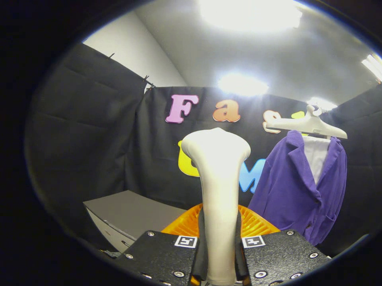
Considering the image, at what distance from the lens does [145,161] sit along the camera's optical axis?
1.010 metres

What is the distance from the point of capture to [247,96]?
103.9 cm

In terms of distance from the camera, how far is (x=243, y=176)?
0.873 m

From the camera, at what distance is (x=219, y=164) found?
0.405 ft

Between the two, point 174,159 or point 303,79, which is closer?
point 174,159

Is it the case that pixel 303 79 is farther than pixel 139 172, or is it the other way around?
pixel 303 79

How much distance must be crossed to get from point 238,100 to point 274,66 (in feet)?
5.505

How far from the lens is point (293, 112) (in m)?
0.863

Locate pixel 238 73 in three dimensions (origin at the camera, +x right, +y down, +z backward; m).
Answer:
(0.898, -1.710, -2.218)

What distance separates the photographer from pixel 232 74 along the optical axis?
2334mm

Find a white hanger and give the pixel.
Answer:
(307, 123)

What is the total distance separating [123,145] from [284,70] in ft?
9.221

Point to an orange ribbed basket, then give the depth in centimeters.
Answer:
[254,222], 8.0 centimeters

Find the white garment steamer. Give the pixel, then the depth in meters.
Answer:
(219, 174), 0.118 meters

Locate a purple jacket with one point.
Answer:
[298,191]

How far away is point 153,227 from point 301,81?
3.207 meters

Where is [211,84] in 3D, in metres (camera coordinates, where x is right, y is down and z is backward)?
(0.432, -1.714, -2.978)

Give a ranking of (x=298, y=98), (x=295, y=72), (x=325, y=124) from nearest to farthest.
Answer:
1. (x=325, y=124)
2. (x=295, y=72)
3. (x=298, y=98)

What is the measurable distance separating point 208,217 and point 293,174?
1.170 feet

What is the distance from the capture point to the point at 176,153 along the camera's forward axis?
1.027m

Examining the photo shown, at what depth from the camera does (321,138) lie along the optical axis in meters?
0.303
